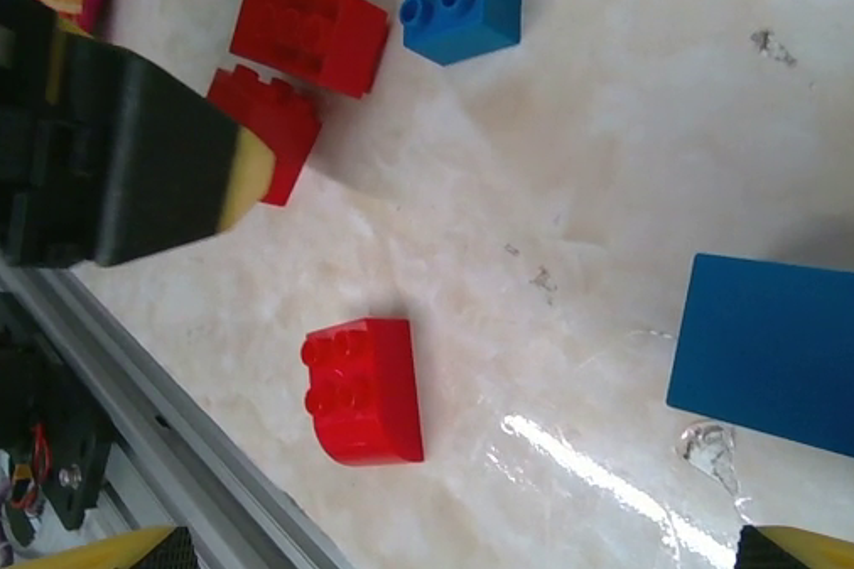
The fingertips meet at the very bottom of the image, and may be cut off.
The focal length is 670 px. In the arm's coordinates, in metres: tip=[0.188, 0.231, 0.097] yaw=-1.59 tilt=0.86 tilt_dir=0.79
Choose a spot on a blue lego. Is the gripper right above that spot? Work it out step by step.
Blue lego: pixel (794, 355)
Going straight down, the gripper lands at: (699, 482)
Gap right in the image: about 0.030 m
Gap up in the image: about 0.030 m
Image right, in the arm's axes = (cos(yaw), sin(yaw)) = (cos(-1.59), sin(-1.59)) = (-0.019, -1.000)
Image up, in the arm's axes = (-sin(yaw), cos(yaw)) = (1.000, -0.019)
Move = gap right * image right + gap up * image up = 0.030 * (-0.019, -1.000) + 0.030 * (1.000, -0.019) = (0.029, -0.031) m
Goal = tip + move = (0.188, 0.231) + (0.029, -0.031) = (0.217, 0.200) m
Distance to move = sqrt(0.029^2 + (-0.031)^2) = 0.042 m
Lined up (within 0.02 m)? 0.042 >= 0.02, so no
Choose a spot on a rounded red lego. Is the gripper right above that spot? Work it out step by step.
Rounded red lego: pixel (367, 390)
Going straight down, the gripper lands at: (699, 482)
Gap right in the image: about -0.097 m
Gap up in the image: about 0.021 m
Image right, in the arm's axes = (cos(yaw), sin(yaw)) = (cos(-1.59), sin(-1.59)) = (-0.019, -1.000)
Image up, in the arm's axes = (-sin(yaw), cos(yaw)) = (1.000, -0.019)
Move = gap right * image right + gap up * image up = -0.097 * (-0.019, -1.000) + 0.021 * (1.000, -0.019) = (0.023, 0.097) m
Goal = tip + move = (0.188, 0.231) + (0.023, 0.097) = (0.211, 0.328) m
Distance to move = sqrt(0.023^2 + 0.097^2) = 0.100 m
Lined up (within 0.02 m)? 0.100 >= 0.02, so no
